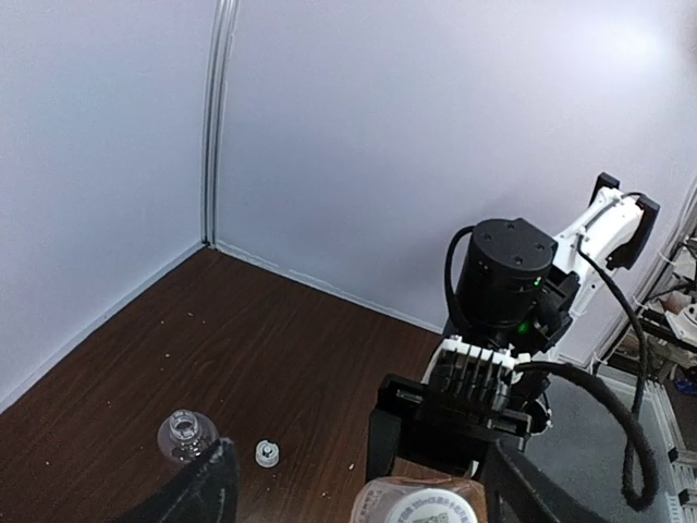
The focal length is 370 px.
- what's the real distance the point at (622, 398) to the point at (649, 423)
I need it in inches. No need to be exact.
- I get 4 in.
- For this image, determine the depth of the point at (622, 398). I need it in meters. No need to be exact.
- Its depth is about 0.68 m.
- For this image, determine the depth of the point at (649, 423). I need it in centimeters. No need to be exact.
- 62 cm from the camera.
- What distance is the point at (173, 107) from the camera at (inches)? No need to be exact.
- Looks like 25 in.
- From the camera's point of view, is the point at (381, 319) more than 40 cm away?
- Yep
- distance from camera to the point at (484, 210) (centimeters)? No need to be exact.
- That's 67 cm.
